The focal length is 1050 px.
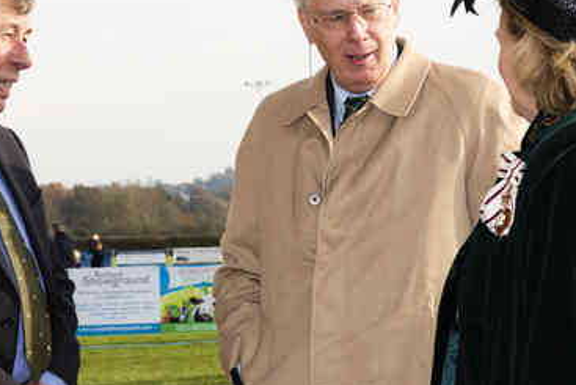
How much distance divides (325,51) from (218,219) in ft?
233

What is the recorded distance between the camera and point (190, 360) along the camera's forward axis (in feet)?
48.4

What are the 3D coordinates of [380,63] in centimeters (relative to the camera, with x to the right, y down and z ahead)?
(28, -40, 327)

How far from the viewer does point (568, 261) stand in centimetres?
196

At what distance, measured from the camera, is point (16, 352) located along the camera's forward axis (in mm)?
2872

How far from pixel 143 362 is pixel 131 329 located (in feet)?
9.37

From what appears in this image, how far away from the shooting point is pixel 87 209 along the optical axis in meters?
68.9

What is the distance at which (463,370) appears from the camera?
93.1 inches

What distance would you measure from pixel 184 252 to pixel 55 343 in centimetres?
2136

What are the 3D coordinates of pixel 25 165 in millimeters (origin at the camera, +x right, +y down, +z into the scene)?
(-828, -84, 3279)

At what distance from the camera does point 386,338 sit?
306cm

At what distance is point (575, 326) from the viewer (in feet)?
6.37

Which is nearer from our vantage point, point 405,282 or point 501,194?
point 501,194

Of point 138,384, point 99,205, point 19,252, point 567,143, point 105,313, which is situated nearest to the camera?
point 567,143

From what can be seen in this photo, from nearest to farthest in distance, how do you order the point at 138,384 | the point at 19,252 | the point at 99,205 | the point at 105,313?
the point at 19,252, the point at 138,384, the point at 105,313, the point at 99,205

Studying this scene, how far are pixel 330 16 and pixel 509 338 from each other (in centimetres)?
141

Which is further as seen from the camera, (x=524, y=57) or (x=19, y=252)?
(x=19, y=252)

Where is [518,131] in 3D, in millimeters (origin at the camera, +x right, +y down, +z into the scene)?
(711, -190, 3313)

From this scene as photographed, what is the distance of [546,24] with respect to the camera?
220 centimetres

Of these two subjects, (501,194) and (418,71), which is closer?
(501,194)

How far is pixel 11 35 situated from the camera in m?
3.03

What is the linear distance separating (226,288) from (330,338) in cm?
48

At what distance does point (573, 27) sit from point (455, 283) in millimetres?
638
